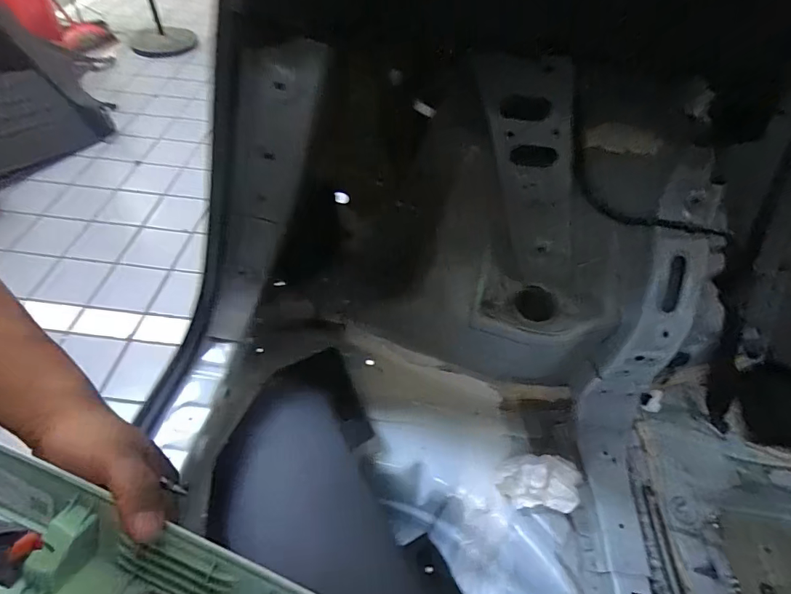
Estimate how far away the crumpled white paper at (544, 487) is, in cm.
68.9
